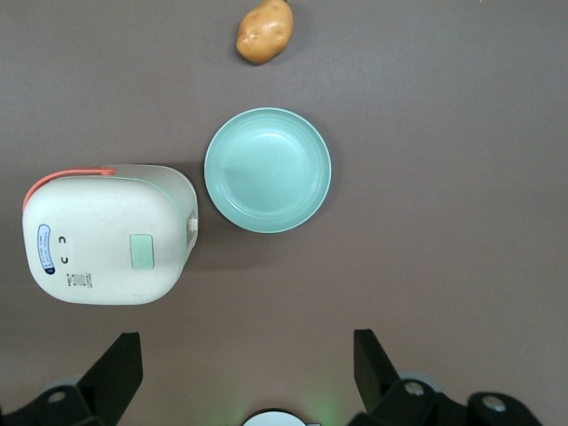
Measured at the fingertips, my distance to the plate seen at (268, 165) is 445 millimetres.
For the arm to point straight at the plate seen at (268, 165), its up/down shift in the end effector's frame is 58 millimetres up.
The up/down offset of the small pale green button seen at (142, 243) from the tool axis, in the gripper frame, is 30 millimetres down.
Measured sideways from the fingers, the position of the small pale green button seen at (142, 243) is 147 millimetres to the left.
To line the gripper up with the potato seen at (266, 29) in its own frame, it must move 245 millimetres up.
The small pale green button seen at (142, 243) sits 424 millimetres from the camera.
